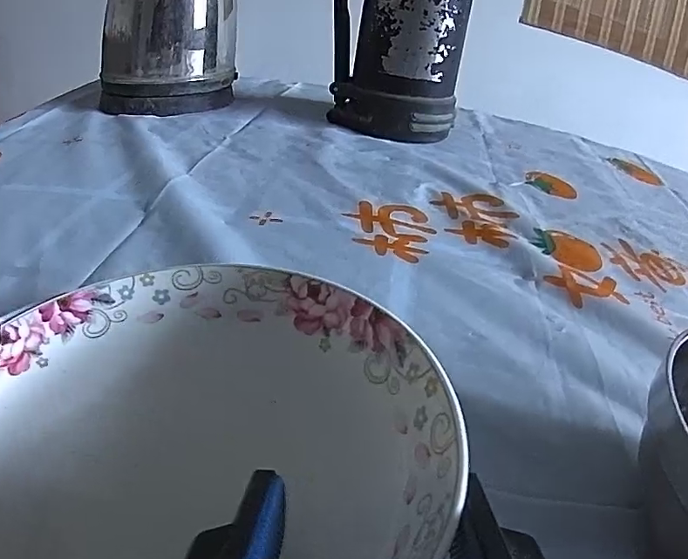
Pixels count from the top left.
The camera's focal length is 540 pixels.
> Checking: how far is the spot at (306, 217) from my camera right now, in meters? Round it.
0.34 m.
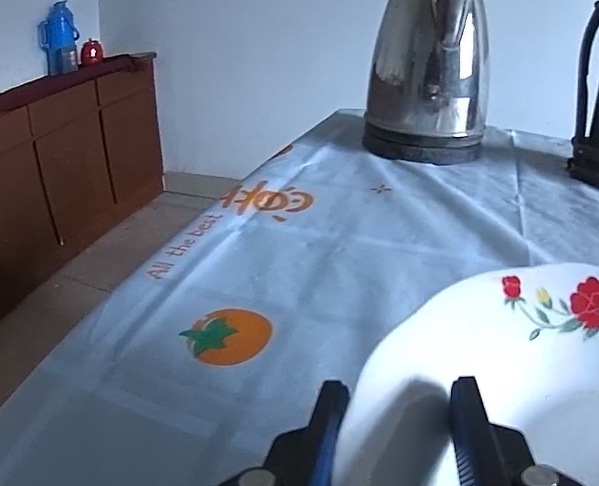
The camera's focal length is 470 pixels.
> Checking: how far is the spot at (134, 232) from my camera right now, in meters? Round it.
2.14 m.
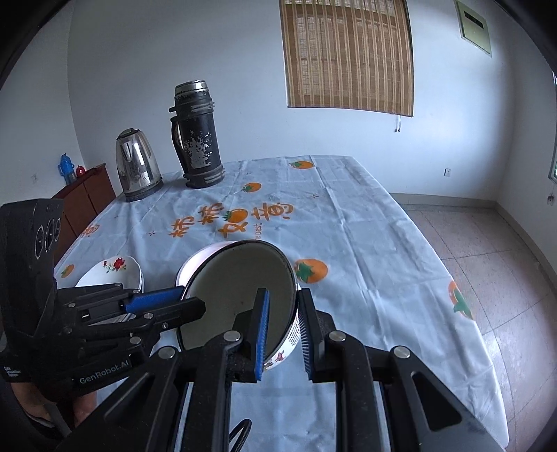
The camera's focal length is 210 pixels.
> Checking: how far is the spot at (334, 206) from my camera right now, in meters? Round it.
0.47 m.
